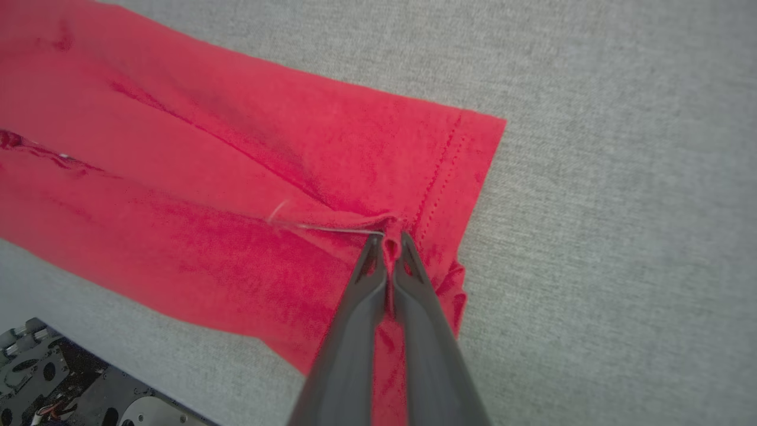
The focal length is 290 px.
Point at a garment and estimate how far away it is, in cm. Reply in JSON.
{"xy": [185, 147], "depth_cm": 13.4}
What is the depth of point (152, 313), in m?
0.146
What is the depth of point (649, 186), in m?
0.105
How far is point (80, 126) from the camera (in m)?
0.147
